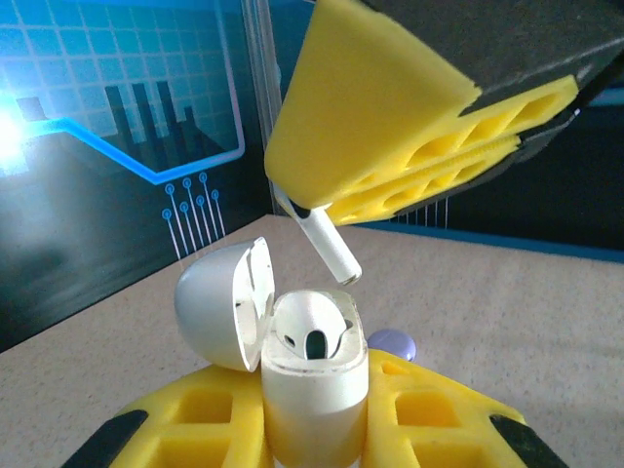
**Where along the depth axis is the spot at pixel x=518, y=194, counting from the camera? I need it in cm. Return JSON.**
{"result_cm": 59.8}

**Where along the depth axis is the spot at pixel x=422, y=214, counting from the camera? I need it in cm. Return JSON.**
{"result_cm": 70.4}

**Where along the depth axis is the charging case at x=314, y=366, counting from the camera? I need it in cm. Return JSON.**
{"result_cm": 6.2}

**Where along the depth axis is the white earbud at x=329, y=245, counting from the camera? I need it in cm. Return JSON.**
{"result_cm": 7.9}

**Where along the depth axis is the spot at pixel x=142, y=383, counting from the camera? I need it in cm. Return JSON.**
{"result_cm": 39.3}

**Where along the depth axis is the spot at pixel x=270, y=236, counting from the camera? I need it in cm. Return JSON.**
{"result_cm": 72.9}

